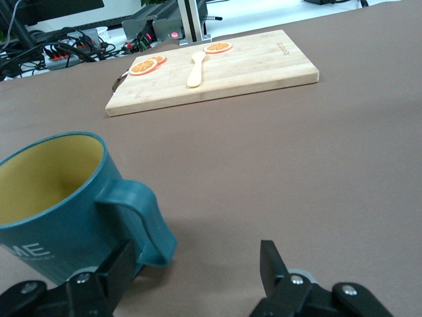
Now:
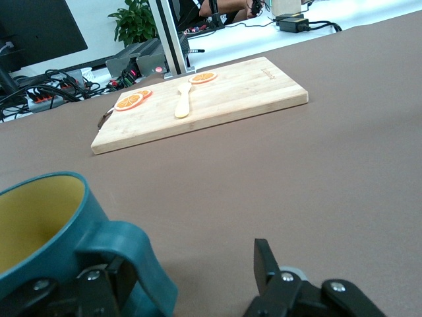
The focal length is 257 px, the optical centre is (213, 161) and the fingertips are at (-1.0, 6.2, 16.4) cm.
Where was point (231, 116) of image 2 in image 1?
[240, 89]
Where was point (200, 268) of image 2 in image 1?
[201, 227]
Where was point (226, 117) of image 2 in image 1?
[236, 90]
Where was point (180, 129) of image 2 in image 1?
[190, 98]
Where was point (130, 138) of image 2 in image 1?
[142, 103]
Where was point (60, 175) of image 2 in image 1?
[82, 134]
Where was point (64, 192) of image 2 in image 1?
[84, 150]
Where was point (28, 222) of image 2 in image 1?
[52, 173]
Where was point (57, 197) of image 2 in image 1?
[78, 153]
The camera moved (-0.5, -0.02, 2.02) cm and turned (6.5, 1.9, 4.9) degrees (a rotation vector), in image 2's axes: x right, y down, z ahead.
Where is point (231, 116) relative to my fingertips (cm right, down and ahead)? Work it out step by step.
Match in image 1: (240, 89)
Lens distortion: small
Corrected for the turn = (240, 89) rotated by (-6.5, -1.9, -4.9) degrees = (226, 118)
Disparity in x = 226 − 231 = -5 px, too small to triangulate
Depth ≈ 37.3 cm
Right of the camera = (x − centre x) × depth / focal length = (231 − 213) × 37.3 / 257 = 2.6 cm
Down from the camera = (y − centre y) × depth / focal length = (116 − 161) × 37.3 / 257 = -6.5 cm
From the fingertips = (right, down, depth) − fingertips = (2.6, -6.5, 37.3) − (-1.0, 6.2, 16.4) = (3.6, -12.7, 20.9) cm
Between the fingers? no
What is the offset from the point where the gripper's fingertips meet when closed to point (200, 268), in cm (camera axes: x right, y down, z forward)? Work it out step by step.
Match in image 1: (201, 227)
Lens distortion: small
Corrected for the turn = (201, 227) rotated by (-6.5, -1.9, -4.9) degrees = (199, 260)
Disparity in y = 260 − 268 = -8 px, too small to triangulate
Depth ≈ 19.4 cm
Right of the camera = (x − centre x) × depth / focal length = (200 − 213) × 19.4 / 257 = -1.0 cm
Down from the camera = (y − centre y) × depth / focal length = (268 − 161) × 19.4 / 257 = 8.1 cm
From the fingertips = (right, down, depth) − fingertips = (-1.0, 8.1, 19.4) − (-1.0, 6.2, 16.4) = (0.0, 1.9, 3.0) cm
Between the fingers? no
